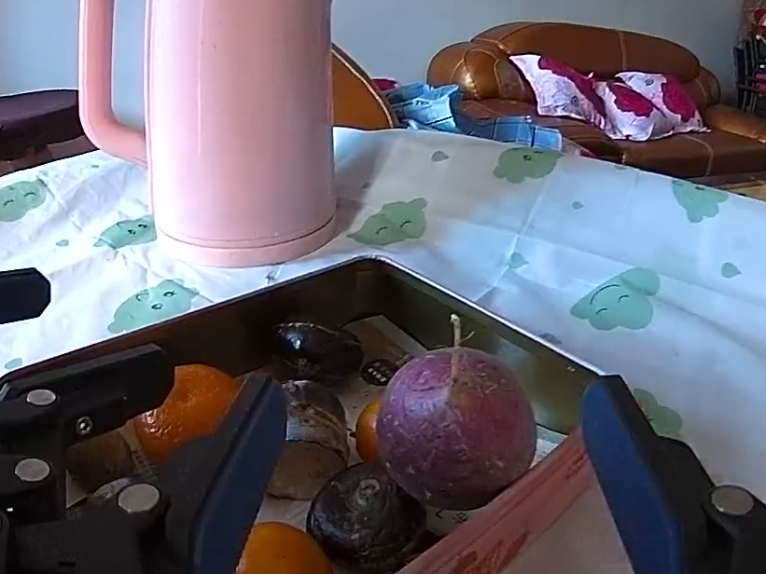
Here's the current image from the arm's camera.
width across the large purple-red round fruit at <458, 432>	4.7 cm
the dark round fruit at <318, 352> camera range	23.6 cm
